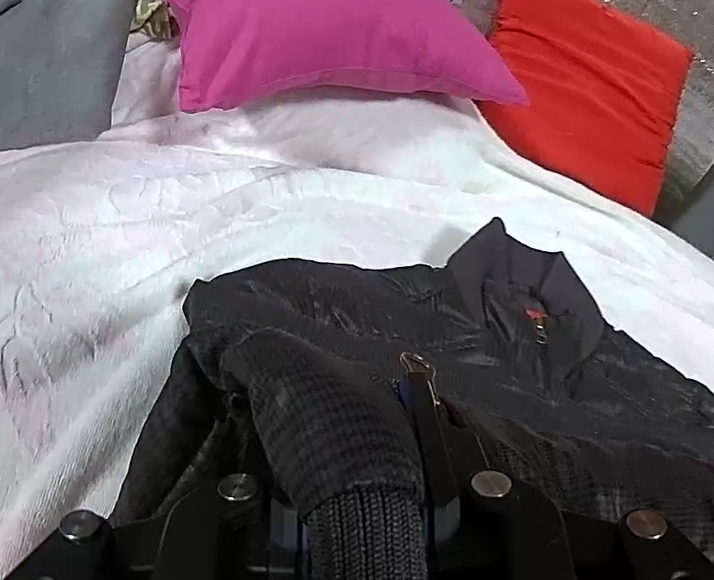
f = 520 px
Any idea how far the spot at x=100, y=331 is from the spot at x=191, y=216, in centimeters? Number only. 13.3
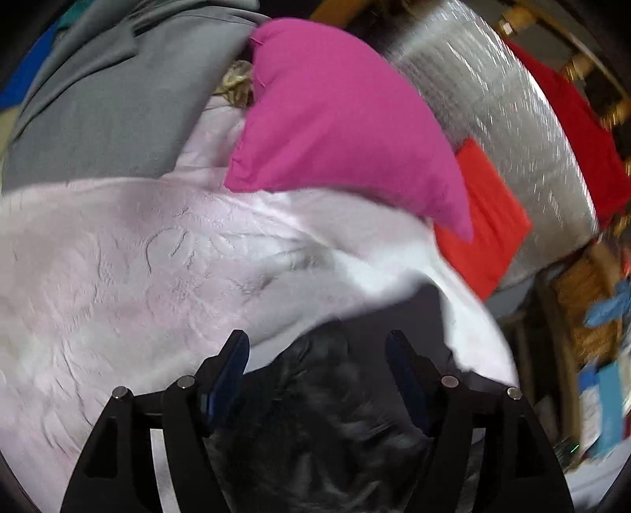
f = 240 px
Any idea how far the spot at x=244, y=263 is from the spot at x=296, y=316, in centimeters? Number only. 7.2
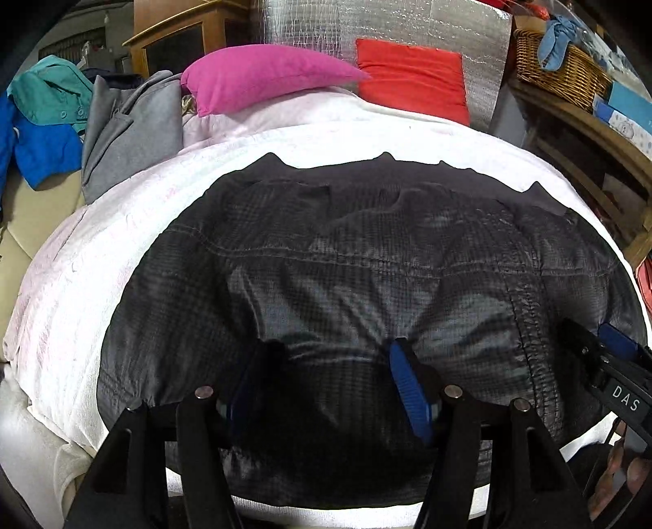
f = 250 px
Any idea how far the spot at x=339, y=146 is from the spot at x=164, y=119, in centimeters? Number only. 40.8
